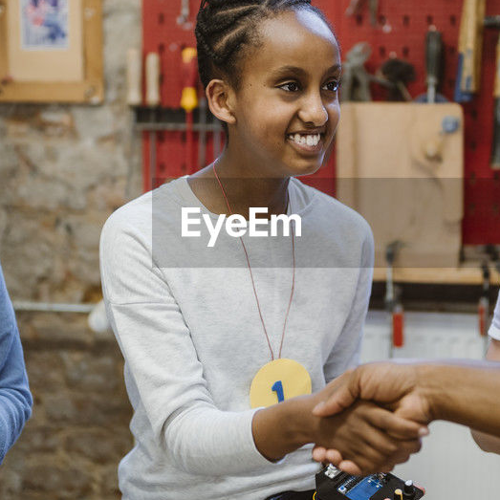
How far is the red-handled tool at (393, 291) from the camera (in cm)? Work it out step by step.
Edge pixels: (392, 241), (396, 349)
Actual size across the line of sight: about 35.8 cm
Size in the image = sqrt((396 - 392)^2 + (349 - 241)^2) = 108 px
Focal length: about 810 px
Distance from the camera = focal length * actual size / size in the image = 810 * 35.8 / 108 = 268.5 cm
